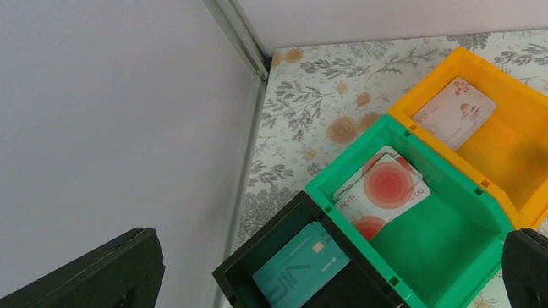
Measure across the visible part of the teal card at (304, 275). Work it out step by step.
Physical size ≈ 5.8 cm
Edges: (280, 249), (318, 290)
Apparent size = √((318 − 280)² + (290 − 249)²) = 56 px
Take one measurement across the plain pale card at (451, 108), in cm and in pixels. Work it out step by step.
Physical size ≈ 6.0 cm
Edges: (437, 94), (475, 132)
Apparent size = √((475 − 437)² + (132 − 94)²) = 54 px
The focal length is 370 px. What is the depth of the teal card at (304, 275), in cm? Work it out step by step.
Depth = focal length × physical size / apparent size = 370 × 5.8 / 56 = 38.3 cm
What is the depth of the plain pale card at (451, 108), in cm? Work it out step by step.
Depth = focal length × physical size / apparent size = 370 × 6.0 / 54 = 41.1 cm
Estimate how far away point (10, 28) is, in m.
0.248
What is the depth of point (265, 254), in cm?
38.6
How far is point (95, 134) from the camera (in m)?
0.312
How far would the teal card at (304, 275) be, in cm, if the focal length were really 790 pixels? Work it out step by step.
Depth = focal length × physical size / apparent size = 790 × 5.8 / 56 = 81.8 cm
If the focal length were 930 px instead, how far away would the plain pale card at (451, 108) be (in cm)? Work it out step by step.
Depth = focal length × physical size / apparent size = 930 × 6.0 / 54 = 103.3 cm
